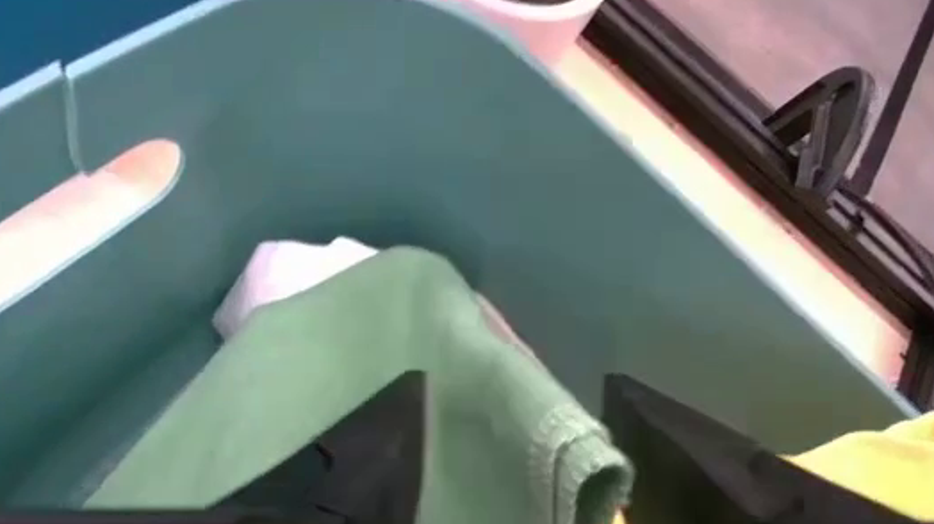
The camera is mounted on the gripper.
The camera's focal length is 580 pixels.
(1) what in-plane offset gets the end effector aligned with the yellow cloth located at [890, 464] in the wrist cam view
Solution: 7.9cm to the right, 1.9cm down
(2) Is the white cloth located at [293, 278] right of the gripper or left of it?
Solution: left
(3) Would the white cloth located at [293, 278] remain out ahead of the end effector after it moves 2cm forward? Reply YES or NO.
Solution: YES
